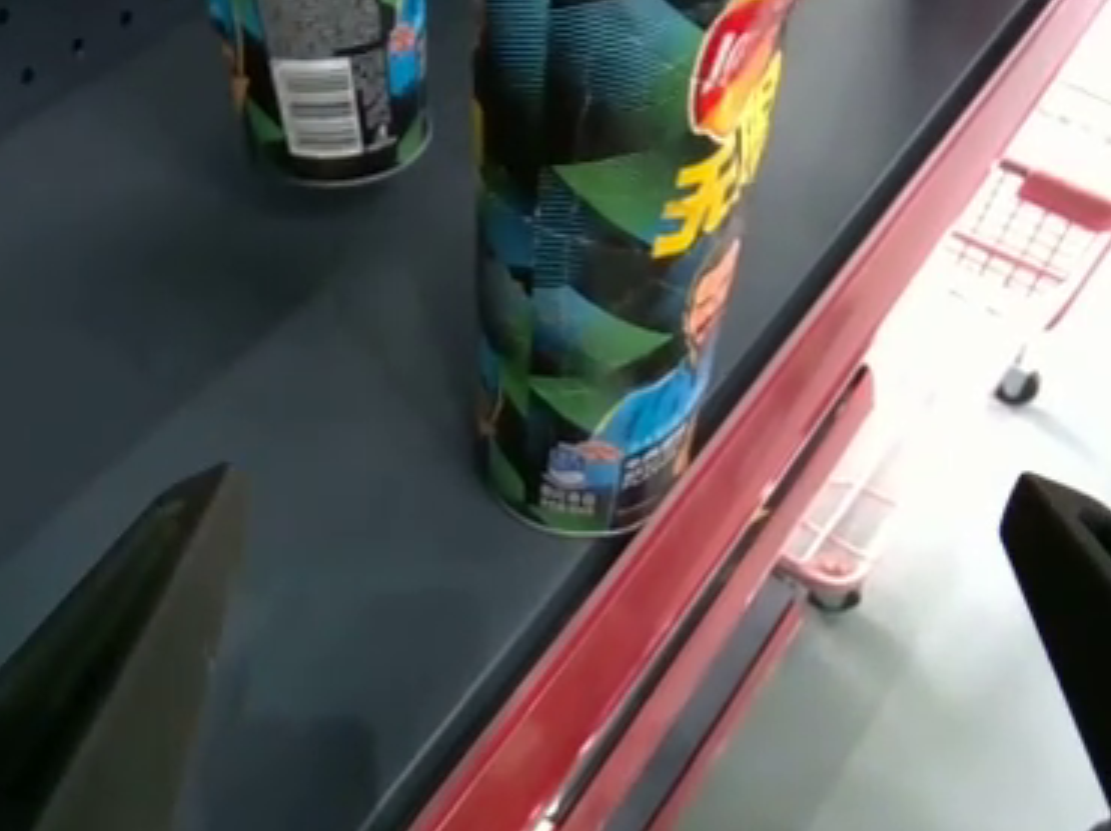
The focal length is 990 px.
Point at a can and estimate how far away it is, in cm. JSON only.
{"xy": [629, 76], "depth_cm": 17.2}
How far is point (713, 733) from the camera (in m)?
1.168
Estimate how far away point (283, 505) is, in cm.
30.2
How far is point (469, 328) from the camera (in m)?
0.341
